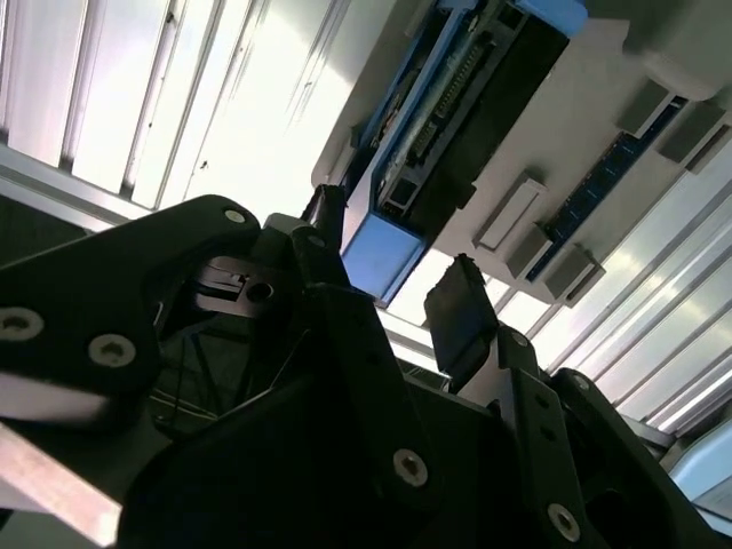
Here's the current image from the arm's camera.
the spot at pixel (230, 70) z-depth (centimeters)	26.7
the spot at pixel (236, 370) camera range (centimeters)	141.6
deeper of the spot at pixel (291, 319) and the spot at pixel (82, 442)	spot at pixel (291, 319)
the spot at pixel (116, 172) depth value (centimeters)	29.9
